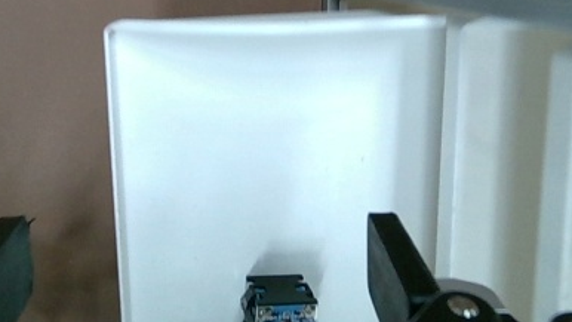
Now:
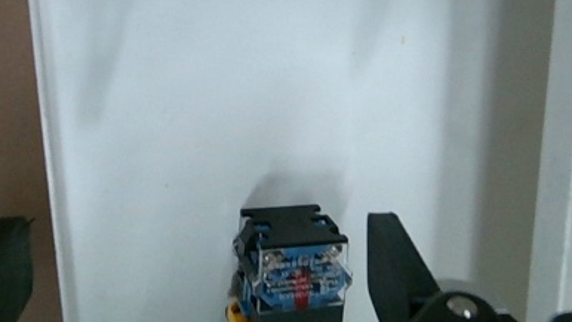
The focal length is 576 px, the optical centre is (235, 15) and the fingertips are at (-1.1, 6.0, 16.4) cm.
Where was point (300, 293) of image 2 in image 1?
out of view
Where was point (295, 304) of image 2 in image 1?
out of view
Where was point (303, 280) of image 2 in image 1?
out of view
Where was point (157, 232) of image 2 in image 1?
[188, 290]
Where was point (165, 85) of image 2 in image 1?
[197, 189]
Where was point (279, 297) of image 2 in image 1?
out of view
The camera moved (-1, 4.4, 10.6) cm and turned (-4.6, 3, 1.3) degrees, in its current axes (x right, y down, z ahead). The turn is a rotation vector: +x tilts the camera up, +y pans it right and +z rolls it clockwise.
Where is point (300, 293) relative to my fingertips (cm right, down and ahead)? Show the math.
In image 1: out of view, so can't triangulate
Estimated depth ≈ 19.7 cm
Right of the camera = (x - centre x) * depth / focal length = (300 - 235) * 19.7 / 576 = 2.2 cm
Down from the camera = (y - centre y) * depth / focal length = (293 - 15) * 19.7 / 576 = 9.5 cm
Offset = (right, down, depth) - fingertips = (2.2, 9.5, 19.7) - (-1.1, 6.0, 16.4) = (3.3, 3.5, 3.3) cm
Would the fingertips close on that exact spot? no
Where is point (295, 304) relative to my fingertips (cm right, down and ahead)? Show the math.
In image 1: out of view, so can't triangulate
Estimated depth ≈ 19.7 cm
Right of the camera = (x - centre x) * depth / focal length = (295 - 235) * 19.7 / 576 = 2.1 cm
Down from the camera = (y - centre y) * depth / focal length = (304 - 15) * 19.7 / 576 = 9.9 cm
Offset = (right, down, depth) - fingertips = (2.1, 9.9, 19.7) - (-1.1, 6.0, 16.4) = (3.2, 3.9, 3.3) cm
Would the fingertips close on that exact spot? no
